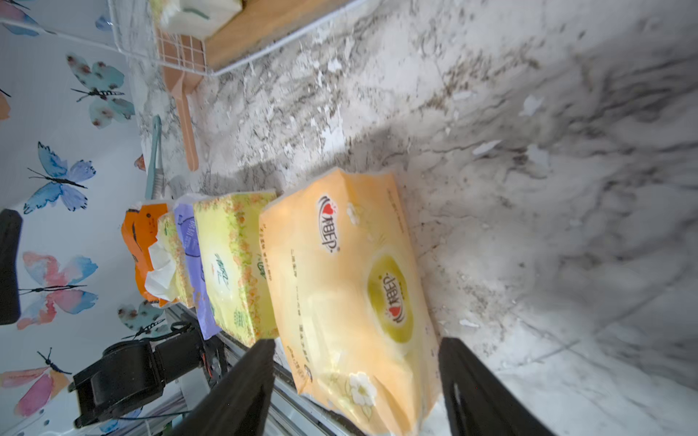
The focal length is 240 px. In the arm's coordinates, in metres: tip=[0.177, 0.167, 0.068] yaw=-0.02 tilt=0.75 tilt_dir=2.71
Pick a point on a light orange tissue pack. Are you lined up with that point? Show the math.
Light orange tissue pack: pixel (354, 326)
Going straight down, the gripper lands at: (377, 333)
Gap right in the picture ≈ -0.010 m
Gap up in the picture ≈ 0.001 m
Picture right, in the arm's axes = (cos(yaw), sin(yaw)) = (cos(-0.02), sin(-0.02)) = (1.000, -0.020)
Picture up, in the arm's axes = (-sin(yaw), cos(yaw)) = (0.020, 1.000)
Move = gap right × picture right + gap up × picture up = -0.010 × (1.000, -0.020) + 0.001 × (0.020, 1.000) = (-0.010, 0.001) m
New position = tip + move = (0.177, 0.167) + (-0.010, 0.001) = (0.167, 0.168) m
Length of the move = √((-0.010)² + 0.001²) = 0.010 m
Lined up (within 0.02 m)? 0.010 < 0.02, so yes
